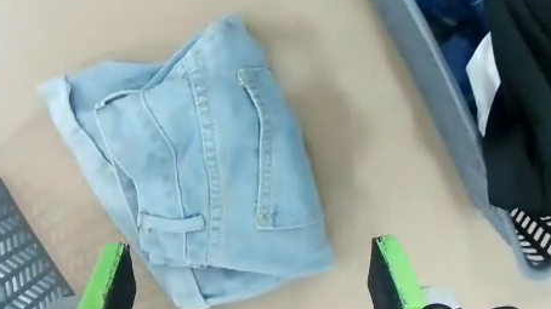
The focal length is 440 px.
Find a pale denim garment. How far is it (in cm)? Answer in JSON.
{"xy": [186, 144], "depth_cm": 33.1}
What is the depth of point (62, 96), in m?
0.363
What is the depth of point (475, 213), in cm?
35.4
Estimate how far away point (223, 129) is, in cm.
31.8
